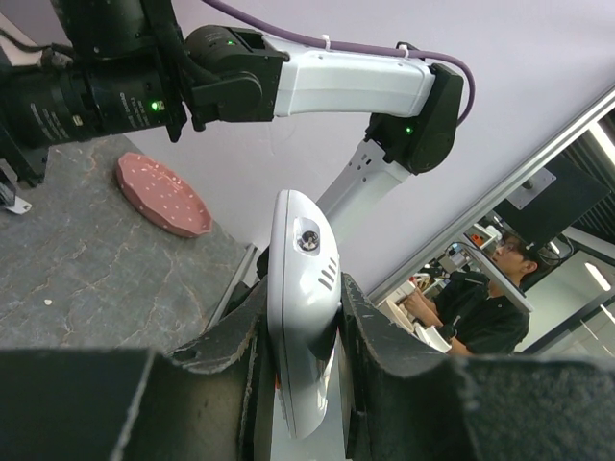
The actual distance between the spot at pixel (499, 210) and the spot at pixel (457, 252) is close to 0.169 metres.
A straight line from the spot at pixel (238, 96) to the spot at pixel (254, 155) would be 0.538 metres long.
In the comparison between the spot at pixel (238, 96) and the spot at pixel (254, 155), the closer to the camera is the spot at pixel (238, 96).
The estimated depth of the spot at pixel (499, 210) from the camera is 0.993 metres.
